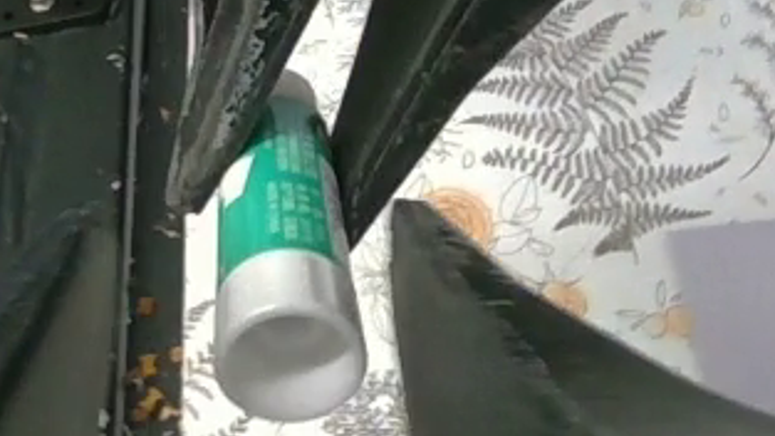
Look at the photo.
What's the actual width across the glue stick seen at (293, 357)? 0.7 inches
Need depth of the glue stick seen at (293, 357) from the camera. 5.4 inches
